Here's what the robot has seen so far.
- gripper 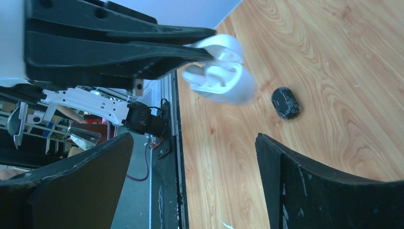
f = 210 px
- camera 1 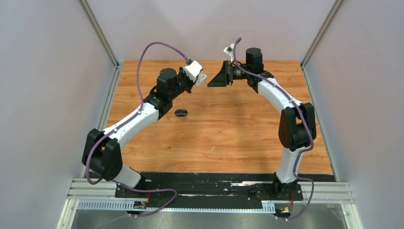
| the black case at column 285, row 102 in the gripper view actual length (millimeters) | 62 |
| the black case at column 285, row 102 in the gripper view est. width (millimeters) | 38 |
